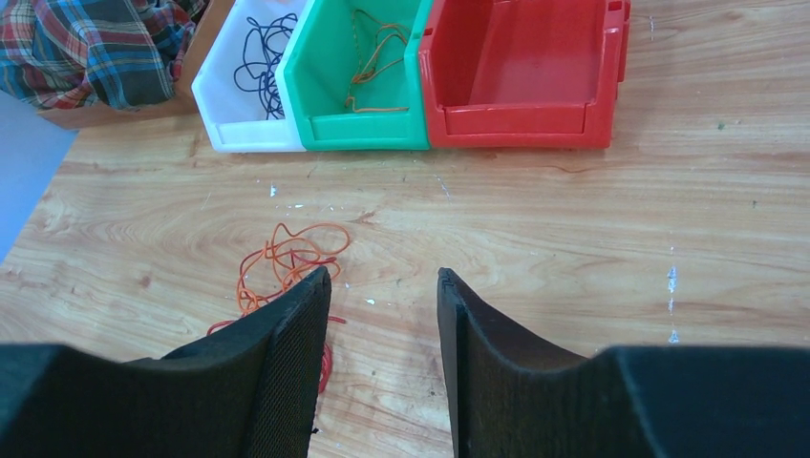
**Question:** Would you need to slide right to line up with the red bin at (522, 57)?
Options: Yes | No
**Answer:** Yes

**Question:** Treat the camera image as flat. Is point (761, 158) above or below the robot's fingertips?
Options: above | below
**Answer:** above

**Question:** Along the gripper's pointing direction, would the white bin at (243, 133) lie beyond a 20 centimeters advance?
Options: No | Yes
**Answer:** Yes

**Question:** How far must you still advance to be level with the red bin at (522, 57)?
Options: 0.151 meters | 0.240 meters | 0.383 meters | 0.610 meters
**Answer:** 0.240 meters

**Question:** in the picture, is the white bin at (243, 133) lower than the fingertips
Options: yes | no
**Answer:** no

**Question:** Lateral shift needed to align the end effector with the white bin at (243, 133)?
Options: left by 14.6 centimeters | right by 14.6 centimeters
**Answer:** left by 14.6 centimeters

